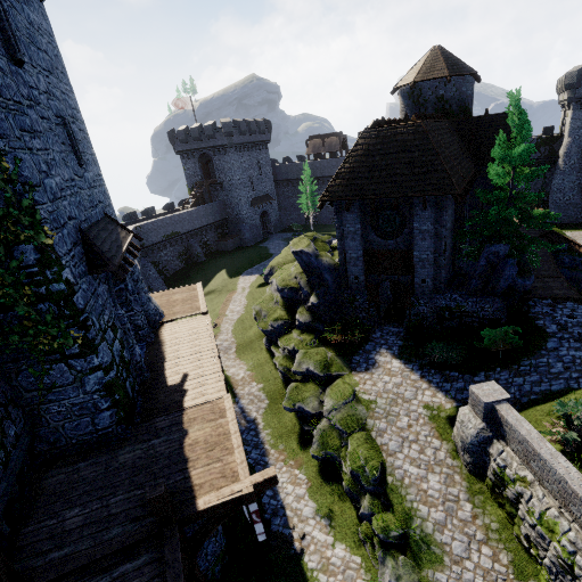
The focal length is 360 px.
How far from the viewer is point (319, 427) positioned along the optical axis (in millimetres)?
16199

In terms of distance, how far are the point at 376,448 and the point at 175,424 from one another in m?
7.94

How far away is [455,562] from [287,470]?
7.59 metres

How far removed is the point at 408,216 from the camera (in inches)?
729

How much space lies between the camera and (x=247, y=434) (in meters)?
18.6

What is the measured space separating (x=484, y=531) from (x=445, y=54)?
2991 centimetres

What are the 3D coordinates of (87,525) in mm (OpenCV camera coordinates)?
(-4589, 5326, 8322)

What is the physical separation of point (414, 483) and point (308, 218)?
58.0m

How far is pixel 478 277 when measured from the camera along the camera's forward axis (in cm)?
1791

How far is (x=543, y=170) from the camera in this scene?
56.2 feet

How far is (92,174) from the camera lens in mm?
15495

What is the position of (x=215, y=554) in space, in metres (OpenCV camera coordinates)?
(-2.49, 8.80, 11.90)

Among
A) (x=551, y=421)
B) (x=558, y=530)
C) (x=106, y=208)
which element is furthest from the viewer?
(x=106, y=208)

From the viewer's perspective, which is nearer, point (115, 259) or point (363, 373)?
point (115, 259)

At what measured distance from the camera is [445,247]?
18.1m

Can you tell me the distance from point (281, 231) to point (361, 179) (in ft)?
146

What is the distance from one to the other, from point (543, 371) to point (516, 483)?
17.6 ft

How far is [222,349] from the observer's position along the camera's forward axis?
90.6 feet

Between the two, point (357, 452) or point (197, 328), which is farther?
point (197, 328)

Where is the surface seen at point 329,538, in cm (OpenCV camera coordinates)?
(143, 906, 1277)

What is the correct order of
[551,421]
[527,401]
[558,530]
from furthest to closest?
1. [527,401]
2. [551,421]
3. [558,530]

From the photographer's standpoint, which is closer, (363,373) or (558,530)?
(558,530)

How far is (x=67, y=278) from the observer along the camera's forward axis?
9.69m
